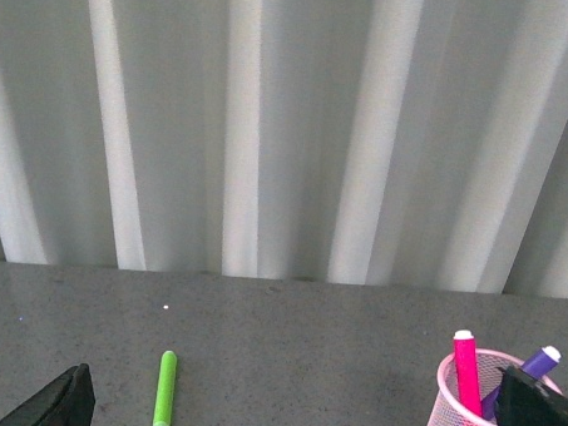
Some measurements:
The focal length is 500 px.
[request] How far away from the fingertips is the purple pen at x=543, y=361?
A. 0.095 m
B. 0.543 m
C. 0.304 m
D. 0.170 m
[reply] C
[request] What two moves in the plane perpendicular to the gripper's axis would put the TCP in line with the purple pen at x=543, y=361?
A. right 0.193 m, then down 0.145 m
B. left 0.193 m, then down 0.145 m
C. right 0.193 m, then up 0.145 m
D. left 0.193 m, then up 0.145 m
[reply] A
